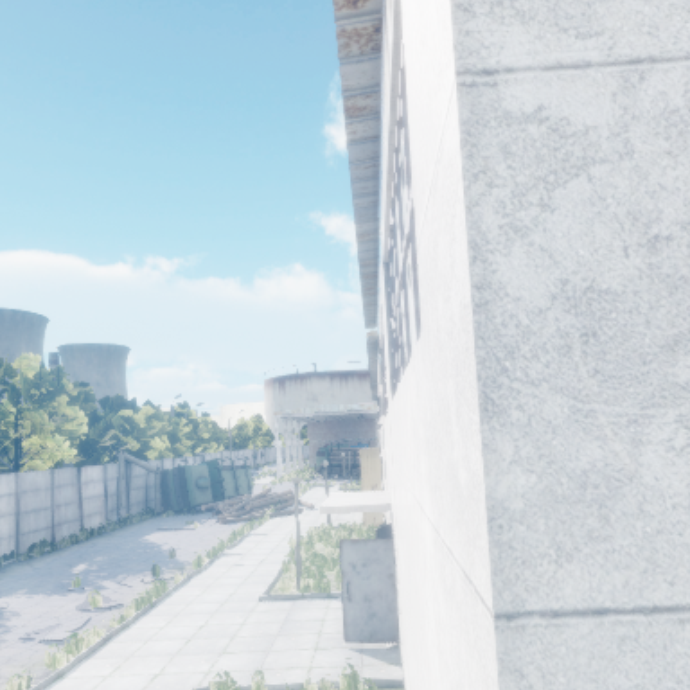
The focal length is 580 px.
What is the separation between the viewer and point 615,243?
145cm

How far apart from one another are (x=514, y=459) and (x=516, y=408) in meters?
0.12

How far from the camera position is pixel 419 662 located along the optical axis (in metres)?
4.53

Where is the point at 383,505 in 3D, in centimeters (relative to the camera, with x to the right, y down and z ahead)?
(82, 336, 1160)

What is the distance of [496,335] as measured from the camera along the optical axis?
4.70ft

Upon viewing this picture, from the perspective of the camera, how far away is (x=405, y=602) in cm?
709

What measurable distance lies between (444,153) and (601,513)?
3.70ft

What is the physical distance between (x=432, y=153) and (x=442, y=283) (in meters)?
0.49

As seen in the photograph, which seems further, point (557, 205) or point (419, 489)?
point (419, 489)

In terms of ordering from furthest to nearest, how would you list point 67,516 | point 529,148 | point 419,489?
1. point 67,516
2. point 419,489
3. point 529,148

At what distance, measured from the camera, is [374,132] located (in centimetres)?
699

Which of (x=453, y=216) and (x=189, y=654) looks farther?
(x=189, y=654)

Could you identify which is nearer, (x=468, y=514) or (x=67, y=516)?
(x=468, y=514)

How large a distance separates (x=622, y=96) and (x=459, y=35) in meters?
0.45

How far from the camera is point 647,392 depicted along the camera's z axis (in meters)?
1.39

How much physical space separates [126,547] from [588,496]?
28696 millimetres

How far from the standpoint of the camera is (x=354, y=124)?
6779 mm

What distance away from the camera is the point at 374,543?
39.2ft

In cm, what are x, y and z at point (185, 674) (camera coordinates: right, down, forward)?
(-310, 648, 1079)

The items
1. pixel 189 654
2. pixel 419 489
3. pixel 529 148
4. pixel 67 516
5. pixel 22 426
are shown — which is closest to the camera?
pixel 529 148

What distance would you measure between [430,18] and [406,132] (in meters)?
2.26

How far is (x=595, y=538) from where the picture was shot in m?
1.34

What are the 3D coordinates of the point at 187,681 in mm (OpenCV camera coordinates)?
(-2968, 6417, 10442)
